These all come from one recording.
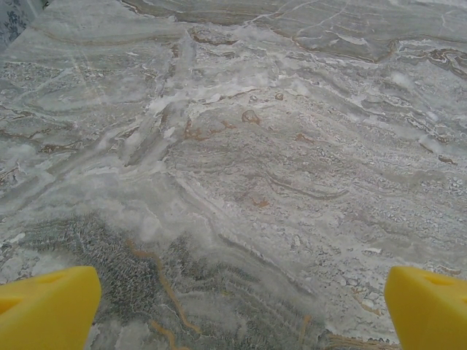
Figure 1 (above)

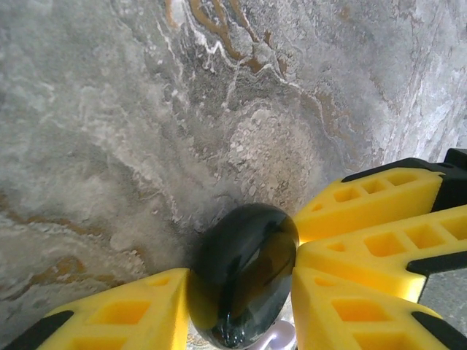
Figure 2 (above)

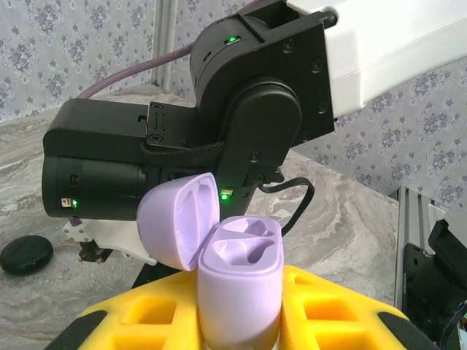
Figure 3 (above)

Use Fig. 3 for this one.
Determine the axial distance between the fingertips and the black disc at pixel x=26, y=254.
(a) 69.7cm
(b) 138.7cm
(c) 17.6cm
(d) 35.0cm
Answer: c
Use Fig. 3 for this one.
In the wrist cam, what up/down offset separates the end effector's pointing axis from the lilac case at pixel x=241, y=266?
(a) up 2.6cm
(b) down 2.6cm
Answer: a
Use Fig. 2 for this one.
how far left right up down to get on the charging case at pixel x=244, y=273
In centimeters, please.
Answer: Right 0.1cm; up 1.0cm
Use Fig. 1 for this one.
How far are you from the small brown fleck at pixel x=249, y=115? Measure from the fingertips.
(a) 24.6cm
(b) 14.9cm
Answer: b
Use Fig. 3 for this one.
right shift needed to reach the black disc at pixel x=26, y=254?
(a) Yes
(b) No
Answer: b
